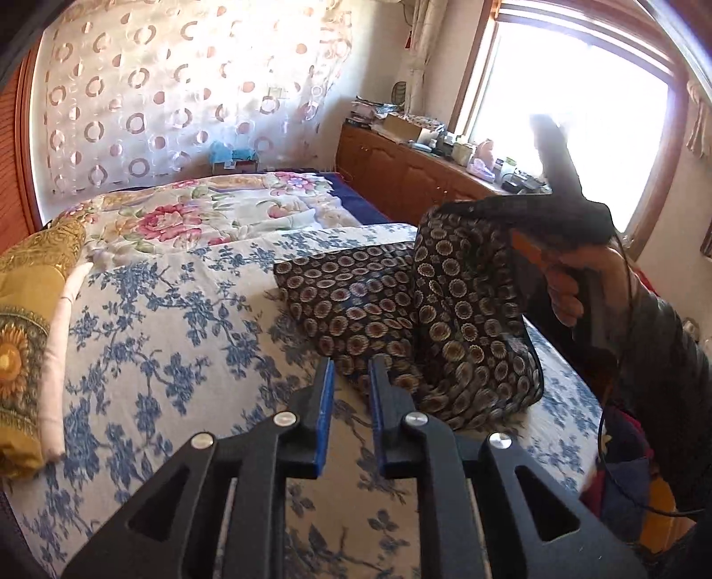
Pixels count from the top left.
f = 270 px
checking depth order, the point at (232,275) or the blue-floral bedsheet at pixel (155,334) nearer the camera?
The blue-floral bedsheet at pixel (155,334).

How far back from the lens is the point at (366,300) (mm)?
240mm.

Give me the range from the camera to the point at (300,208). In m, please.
1.040m.

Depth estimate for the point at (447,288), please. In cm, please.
23.7cm.

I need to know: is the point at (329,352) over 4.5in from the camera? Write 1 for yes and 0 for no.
1

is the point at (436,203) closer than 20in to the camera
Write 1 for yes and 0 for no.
0

